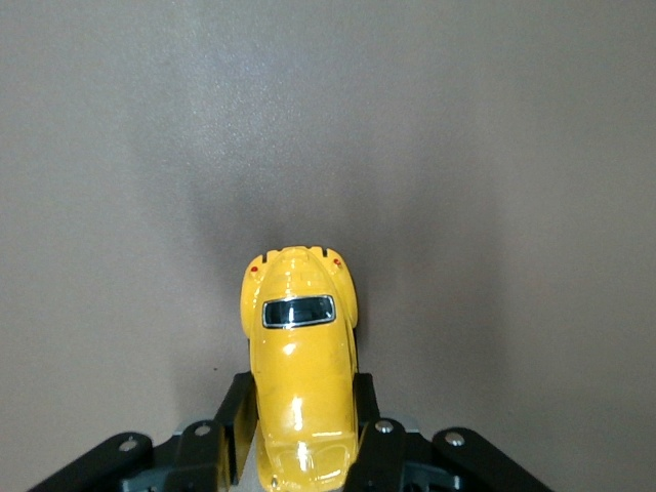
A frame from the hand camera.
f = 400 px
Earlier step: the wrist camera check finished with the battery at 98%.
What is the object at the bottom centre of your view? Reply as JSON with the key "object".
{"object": "yellow toy car"}
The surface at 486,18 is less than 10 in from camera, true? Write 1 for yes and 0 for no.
1
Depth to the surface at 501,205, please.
7.0 in.
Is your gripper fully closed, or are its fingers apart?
Fingers apart, around an object
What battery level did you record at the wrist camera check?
98%
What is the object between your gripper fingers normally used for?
It is normally used for play or for display as a collectible.
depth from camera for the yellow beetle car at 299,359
5.6 in.
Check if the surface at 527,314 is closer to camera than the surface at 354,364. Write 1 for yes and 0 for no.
0
